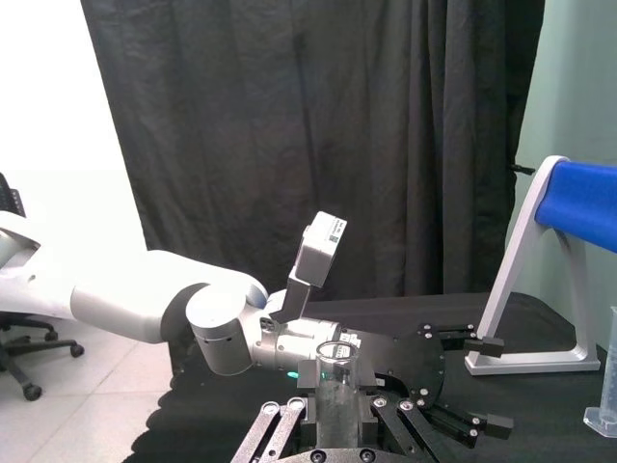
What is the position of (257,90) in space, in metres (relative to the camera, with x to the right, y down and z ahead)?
(-0.160, -0.435, 1.117)

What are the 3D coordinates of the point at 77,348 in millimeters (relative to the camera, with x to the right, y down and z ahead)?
(-1193, 565, 1913)

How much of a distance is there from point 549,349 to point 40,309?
646mm

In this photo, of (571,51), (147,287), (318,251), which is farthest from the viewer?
(571,51)

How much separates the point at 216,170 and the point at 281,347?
959mm

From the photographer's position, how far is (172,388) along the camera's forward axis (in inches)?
20.31

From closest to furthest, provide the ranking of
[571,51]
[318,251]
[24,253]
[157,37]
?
1. [318,251]
2. [24,253]
3. [571,51]
4. [157,37]

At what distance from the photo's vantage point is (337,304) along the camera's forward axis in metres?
0.717

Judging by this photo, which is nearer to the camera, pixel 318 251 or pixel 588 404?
pixel 318 251

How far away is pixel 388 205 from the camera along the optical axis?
109.7 centimetres

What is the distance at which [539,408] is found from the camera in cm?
42.8

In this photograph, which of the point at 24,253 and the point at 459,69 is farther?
the point at 459,69

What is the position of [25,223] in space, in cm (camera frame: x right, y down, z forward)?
(-34.6, -1.7, 45.4)

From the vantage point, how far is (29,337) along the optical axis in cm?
191.9

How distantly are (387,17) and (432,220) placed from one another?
54.6cm

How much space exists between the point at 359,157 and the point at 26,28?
5.588ft

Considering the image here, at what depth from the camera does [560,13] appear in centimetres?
97.1

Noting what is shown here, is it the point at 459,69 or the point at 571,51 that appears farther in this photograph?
the point at 571,51

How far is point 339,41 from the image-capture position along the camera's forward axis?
1.046 metres

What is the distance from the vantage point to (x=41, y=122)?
1.823m

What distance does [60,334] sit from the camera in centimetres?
215.9

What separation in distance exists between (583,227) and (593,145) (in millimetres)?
696

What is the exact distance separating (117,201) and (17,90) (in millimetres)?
677
